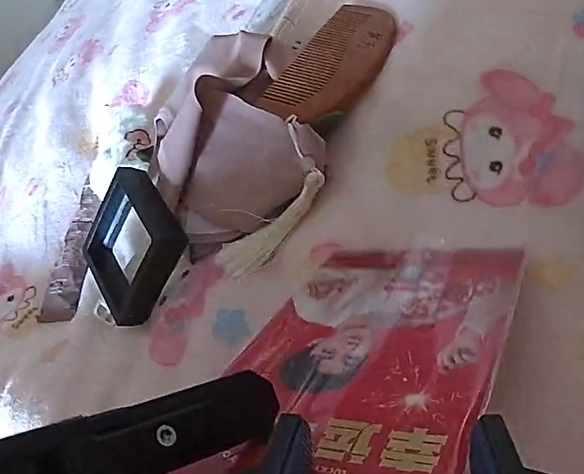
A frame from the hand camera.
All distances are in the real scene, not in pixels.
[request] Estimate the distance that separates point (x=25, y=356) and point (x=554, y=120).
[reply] The distance is about 34 cm.
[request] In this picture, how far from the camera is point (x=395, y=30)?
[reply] It's roughly 31 cm from the lens.
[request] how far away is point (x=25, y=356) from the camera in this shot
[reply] About 32 cm.
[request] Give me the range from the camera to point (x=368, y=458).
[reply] 12 cm or so.
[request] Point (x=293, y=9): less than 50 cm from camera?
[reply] yep
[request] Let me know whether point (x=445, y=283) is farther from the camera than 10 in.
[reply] nope
